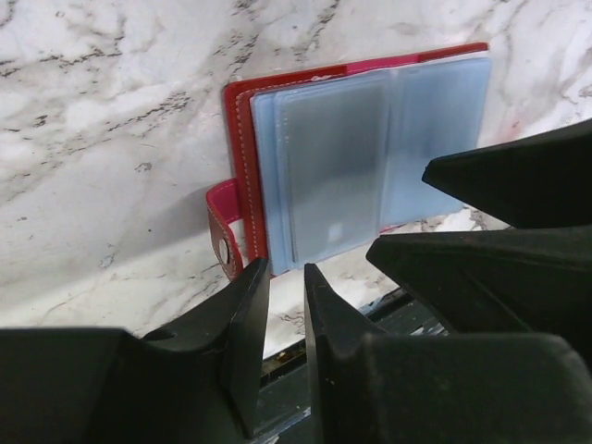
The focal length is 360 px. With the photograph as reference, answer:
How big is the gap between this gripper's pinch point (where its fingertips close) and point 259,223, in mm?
34

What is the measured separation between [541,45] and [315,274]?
233 millimetres

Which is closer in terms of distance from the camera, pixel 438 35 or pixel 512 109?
pixel 438 35

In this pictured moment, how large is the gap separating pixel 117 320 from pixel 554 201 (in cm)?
21.0

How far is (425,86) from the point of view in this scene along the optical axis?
7.32 inches

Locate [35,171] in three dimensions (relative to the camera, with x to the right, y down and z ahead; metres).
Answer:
(-0.090, -0.019, 0.123)

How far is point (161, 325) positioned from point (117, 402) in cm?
16.1

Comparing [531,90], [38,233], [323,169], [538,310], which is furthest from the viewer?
[531,90]

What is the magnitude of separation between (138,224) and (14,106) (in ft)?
0.188

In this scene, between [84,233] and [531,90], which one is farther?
[531,90]

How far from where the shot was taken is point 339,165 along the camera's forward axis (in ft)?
0.586

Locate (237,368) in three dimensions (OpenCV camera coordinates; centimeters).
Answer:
(-1.2, 2.8, 7.1)

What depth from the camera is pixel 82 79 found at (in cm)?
11.7

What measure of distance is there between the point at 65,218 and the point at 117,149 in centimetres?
3.3

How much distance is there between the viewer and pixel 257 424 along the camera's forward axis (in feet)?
0.895

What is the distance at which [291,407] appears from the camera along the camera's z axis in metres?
0.288

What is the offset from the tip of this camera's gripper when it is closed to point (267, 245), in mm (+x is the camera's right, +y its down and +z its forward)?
(-9, -9, 33)

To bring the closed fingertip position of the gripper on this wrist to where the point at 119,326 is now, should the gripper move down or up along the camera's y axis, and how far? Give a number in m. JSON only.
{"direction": "down", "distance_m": 0.028}

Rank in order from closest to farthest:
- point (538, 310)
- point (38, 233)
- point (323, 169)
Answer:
point (538, 310) → point (38, 233) → point (323, 169)

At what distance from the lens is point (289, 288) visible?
0.219 meters

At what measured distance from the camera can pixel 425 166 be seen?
209mm

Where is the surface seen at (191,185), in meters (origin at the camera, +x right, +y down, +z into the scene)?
(-0.046, -0.018, 0.155)

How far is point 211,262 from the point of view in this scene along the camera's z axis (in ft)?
0.589

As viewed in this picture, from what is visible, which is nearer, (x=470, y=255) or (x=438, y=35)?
(x=470, y=255)

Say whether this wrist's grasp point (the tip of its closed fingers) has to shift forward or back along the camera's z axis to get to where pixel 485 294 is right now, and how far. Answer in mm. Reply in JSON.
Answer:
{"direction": "back", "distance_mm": 31}

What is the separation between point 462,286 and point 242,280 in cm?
7.4

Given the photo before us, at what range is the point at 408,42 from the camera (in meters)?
0.178
